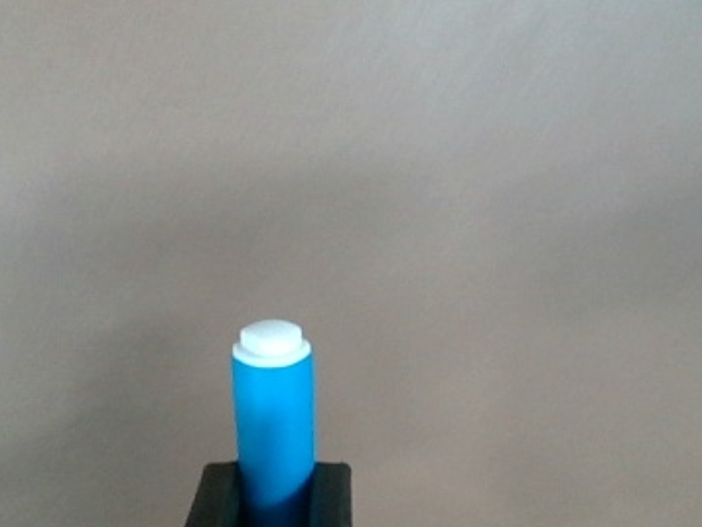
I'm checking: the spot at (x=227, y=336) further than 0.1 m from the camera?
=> Yes.
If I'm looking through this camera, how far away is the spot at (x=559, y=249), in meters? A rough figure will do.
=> 0.28 m.
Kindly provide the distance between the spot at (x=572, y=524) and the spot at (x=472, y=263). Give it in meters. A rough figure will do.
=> 0.11 m.
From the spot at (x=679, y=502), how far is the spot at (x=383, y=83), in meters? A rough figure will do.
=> 0.20 m.
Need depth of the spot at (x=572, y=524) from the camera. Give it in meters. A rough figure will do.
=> 0.30 m.
